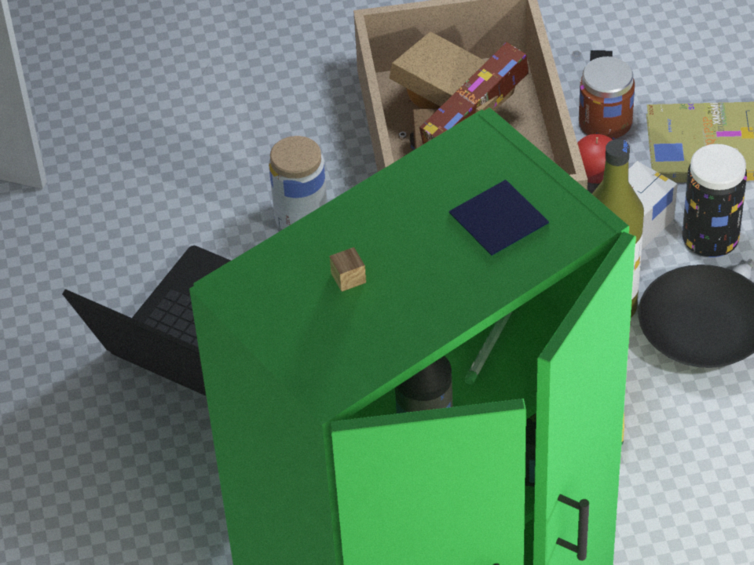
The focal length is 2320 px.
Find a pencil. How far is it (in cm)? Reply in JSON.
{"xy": [486, 349], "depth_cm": 251.0}
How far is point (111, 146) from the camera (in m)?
3.314
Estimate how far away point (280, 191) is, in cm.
312.7
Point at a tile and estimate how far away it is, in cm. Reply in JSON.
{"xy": [499, 217], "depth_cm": 237.7}
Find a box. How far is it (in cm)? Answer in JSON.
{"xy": [479, 90], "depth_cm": 318.9}
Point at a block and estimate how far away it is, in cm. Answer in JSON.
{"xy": [347, 269], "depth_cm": 230.8}
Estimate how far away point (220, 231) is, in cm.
320.0
